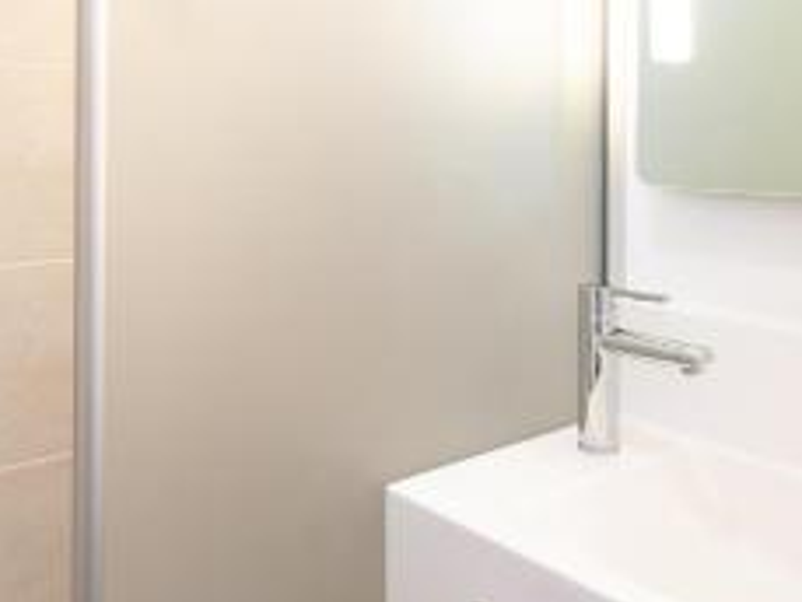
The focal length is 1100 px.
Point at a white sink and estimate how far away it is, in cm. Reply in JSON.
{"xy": [772, 554], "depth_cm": 109.1}
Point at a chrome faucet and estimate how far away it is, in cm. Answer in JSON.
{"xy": [607, 362], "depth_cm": 119.0}
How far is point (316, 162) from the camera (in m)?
1.044
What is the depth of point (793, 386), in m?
1.129
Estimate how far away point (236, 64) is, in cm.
98.8
